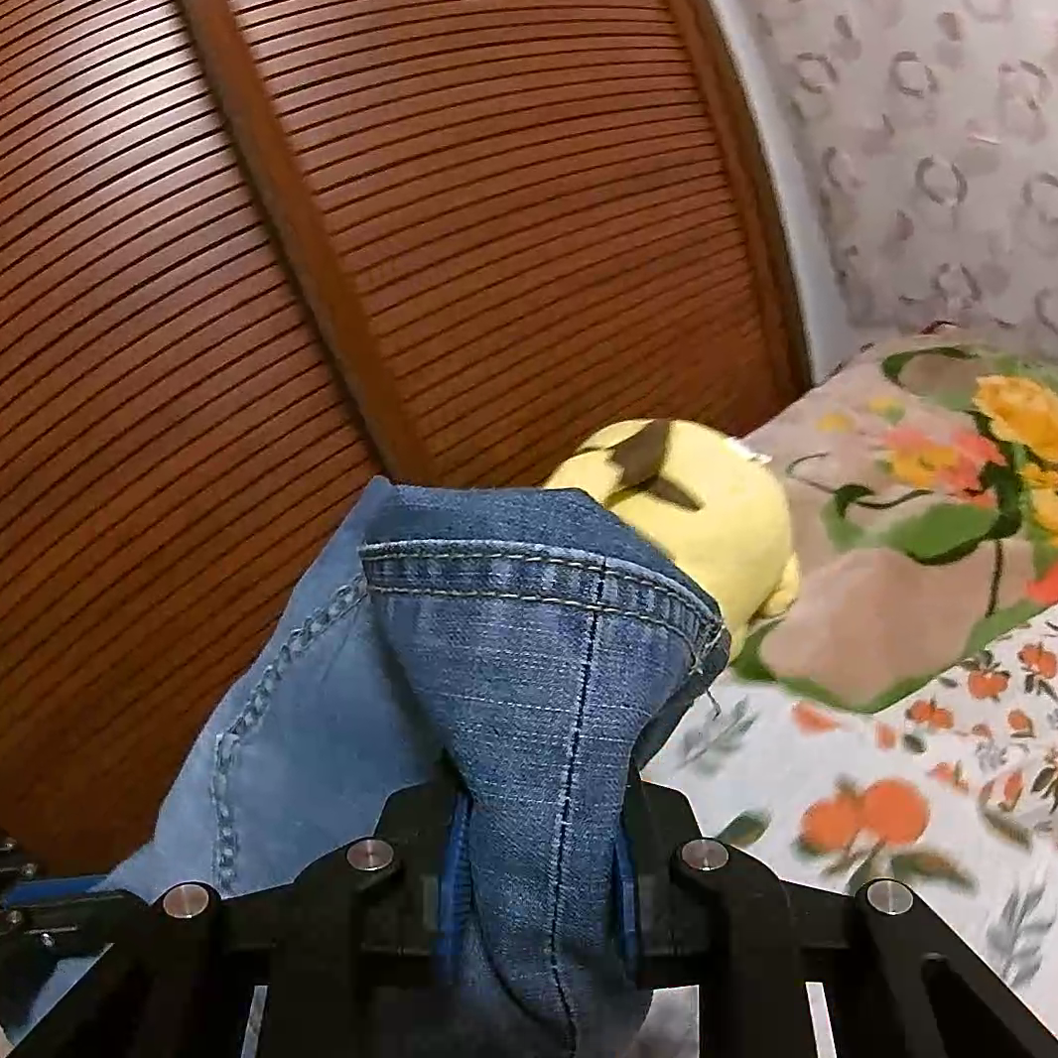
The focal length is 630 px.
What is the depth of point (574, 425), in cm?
76.8
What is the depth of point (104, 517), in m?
0.518
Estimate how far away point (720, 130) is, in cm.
74.0
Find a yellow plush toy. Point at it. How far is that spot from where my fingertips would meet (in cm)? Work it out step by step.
Where the fingertips would meet: pixel (538, 768), depth ≈ 12.9 cm
Yellow plush toy: pixel (708, 500), depth ≈ 53.1 cm
Ahead = object depth - fingertip depth = 53.1 - 12.9 = 40.2 cm
Right of the fingertips ≈ 15.1 cm
Down from the fingertips ≈ -11.9 cm
Distance = √(ahead² + right² + down²) = √(40.2² + 15.1² + (-11.9)²) = 44.6 cm
